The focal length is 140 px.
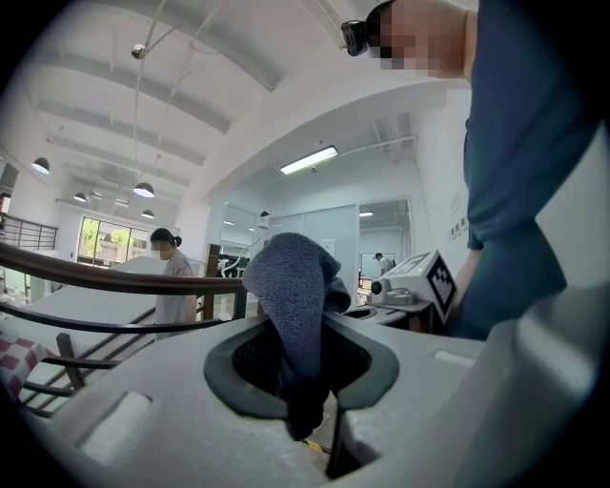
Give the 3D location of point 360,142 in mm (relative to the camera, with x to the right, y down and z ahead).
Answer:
(1048, -1857, 2240)

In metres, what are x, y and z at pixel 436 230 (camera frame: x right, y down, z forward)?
(1.642, -0.160, 1.418)

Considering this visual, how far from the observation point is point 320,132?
1.047 metres

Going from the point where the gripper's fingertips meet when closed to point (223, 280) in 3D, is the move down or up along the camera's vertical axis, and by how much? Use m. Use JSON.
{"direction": "down", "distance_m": 0.137}

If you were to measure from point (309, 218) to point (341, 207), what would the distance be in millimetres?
747

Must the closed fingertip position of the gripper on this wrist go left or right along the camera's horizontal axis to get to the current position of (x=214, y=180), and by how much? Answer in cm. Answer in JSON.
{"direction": "left", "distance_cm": 146.6}

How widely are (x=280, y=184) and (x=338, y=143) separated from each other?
1944 millimetres

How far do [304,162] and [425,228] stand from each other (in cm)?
221.7

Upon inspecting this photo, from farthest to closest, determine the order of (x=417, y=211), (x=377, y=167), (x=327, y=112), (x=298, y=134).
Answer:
1. (x=377, y=167)
2. (x=417, y=211)
3. (x=298, y=134)
4. (x=327, y=112)

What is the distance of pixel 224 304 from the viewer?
2.262ft

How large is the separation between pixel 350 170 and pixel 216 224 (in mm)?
3057

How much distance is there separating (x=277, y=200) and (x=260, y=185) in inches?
26.47

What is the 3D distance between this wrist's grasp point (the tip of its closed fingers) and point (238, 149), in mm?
2259

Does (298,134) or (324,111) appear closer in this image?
(324,111)

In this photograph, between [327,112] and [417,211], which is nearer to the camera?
[327,112]

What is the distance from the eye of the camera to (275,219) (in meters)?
3.679

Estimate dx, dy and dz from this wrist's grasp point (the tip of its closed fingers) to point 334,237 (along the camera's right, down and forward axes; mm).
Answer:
(566, -153, 2594)

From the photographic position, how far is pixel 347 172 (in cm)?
271.5

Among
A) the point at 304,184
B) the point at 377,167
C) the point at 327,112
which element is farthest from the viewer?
the point at 304,184

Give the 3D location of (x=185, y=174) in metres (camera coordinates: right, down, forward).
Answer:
(-3.707, -2.137, 3.507)

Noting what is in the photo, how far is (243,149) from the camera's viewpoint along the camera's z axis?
157.8cm

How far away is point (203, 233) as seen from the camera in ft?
8.872

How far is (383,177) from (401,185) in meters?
0.364

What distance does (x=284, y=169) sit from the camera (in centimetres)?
252.7

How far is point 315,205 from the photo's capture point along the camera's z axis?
3038 millimetres

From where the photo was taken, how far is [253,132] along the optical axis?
1520mm

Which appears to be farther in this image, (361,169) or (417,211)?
(361,169)
